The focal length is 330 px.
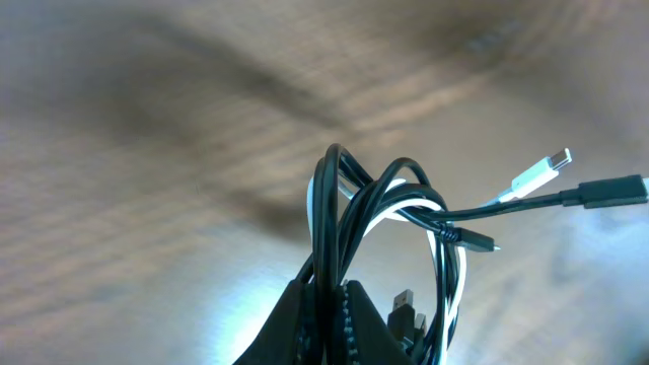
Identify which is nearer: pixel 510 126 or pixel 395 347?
pixel 395 347

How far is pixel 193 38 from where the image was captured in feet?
0.846

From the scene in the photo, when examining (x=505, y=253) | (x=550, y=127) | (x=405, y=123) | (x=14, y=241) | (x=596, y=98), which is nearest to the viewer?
(x=14, y=241)

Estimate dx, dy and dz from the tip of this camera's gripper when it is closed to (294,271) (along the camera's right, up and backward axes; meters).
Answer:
(-0.025, -0.037, -0.169)

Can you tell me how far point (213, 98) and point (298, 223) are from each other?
0.120 metres

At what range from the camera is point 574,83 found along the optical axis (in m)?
0.377

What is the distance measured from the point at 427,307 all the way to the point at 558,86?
0.950 ft

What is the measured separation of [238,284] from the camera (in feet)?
0.825

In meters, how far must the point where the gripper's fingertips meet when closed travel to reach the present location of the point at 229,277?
0.175

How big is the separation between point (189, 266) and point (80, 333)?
0.258 ft

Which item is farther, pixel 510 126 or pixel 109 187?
pixel 510 126

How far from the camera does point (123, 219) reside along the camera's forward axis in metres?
0.232

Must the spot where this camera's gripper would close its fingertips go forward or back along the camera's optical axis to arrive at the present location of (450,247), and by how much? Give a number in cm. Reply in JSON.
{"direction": "forward", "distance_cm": 6.1}

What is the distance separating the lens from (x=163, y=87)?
24.8 cm

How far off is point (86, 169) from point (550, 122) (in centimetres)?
43.9

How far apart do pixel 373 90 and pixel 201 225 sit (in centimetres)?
18.7

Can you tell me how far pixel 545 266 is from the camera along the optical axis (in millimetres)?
341

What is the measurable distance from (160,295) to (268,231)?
8.8 cm

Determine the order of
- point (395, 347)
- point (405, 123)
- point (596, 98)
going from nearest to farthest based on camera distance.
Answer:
point (395, 347) → point (405, 123) → point (596, 98)

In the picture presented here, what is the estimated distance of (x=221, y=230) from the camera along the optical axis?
0.251 m

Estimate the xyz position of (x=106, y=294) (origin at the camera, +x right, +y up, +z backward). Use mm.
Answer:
(-152, -77, -225)

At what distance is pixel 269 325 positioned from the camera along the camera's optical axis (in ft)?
0.221

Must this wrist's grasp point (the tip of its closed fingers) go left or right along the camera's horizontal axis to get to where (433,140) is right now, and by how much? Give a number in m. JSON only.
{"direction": "right", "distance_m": 0.103}

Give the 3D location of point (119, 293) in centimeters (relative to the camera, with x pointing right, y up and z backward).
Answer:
(-14.5, -7.7, -22.8)

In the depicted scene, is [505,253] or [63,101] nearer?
[63,101]

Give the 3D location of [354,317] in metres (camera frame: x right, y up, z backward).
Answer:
(0.006, -0.029, -0.071)

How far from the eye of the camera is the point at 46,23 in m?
0.229
